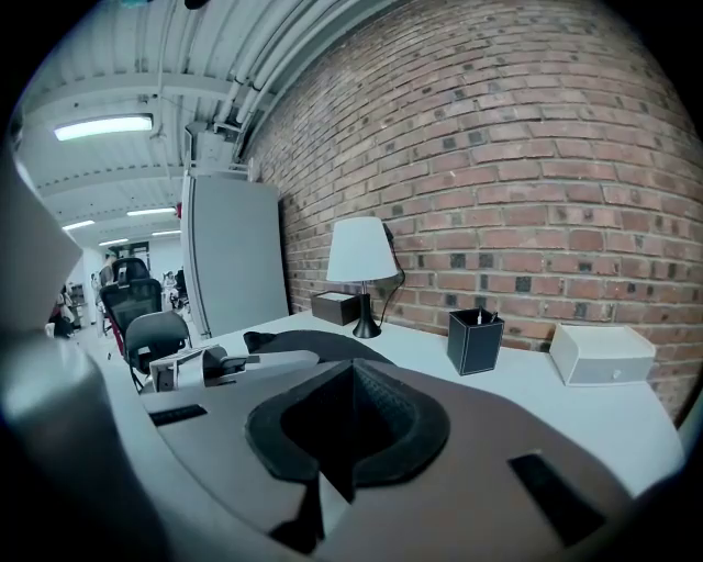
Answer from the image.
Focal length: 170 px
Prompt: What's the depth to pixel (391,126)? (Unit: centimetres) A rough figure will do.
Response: 47cm

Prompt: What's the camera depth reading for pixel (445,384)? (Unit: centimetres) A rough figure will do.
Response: 7cm

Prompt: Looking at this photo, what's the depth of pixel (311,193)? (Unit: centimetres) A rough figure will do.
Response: 83cm

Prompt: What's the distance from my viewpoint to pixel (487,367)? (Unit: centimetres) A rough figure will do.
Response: 27cm

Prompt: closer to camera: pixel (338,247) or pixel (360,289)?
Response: Pixel (338,247)

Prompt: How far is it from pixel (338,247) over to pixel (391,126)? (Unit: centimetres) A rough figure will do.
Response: 50cm

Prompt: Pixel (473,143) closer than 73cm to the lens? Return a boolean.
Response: True

